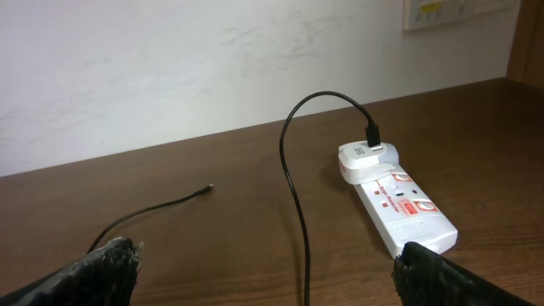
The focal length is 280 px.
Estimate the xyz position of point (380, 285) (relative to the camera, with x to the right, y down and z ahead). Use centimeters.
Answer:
(10.3, 12.3, 25.4)

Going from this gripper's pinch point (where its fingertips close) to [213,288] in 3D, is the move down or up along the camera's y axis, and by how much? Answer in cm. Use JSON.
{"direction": "down", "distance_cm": 10.5}

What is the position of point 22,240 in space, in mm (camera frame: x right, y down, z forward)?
(-372, 134, 412)

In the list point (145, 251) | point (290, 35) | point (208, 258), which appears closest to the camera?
point (208, 258)

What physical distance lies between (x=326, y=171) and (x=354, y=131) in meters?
0.139

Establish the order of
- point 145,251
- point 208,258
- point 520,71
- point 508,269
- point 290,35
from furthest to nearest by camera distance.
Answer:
point 520,71 > point 290,35 > point 145,251 > point 208,258 > point 508,269

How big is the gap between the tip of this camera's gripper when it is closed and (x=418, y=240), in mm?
223

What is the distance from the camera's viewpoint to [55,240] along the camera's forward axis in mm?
397

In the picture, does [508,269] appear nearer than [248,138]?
Yes

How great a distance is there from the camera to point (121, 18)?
504 mm

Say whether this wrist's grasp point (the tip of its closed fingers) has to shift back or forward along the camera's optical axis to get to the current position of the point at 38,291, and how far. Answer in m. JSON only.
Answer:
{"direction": "back", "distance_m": 0.036}

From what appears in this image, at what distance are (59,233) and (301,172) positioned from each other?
0.377 meters

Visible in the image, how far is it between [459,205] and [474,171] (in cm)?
7.9

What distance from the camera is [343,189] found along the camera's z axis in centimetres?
38.0

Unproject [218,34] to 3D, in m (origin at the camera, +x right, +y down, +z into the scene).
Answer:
(-0.098, -0.227, 0.530)

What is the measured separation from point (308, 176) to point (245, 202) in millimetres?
104

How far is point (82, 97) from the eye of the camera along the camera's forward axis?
567 millimetres

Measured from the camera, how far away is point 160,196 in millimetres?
447

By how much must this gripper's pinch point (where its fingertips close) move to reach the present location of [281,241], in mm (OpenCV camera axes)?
(14, 69, 226)

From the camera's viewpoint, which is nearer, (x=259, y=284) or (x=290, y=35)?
(x=259, y=284)

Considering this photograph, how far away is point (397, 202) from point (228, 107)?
0.407 metres

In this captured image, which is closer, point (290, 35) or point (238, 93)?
point (290, 35)

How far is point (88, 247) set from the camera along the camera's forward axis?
0.372m

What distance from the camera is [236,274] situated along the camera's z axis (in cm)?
29.3

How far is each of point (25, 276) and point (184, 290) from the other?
0.743 ft

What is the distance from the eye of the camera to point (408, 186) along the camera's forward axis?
0.325 m

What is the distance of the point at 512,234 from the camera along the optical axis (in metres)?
0.274
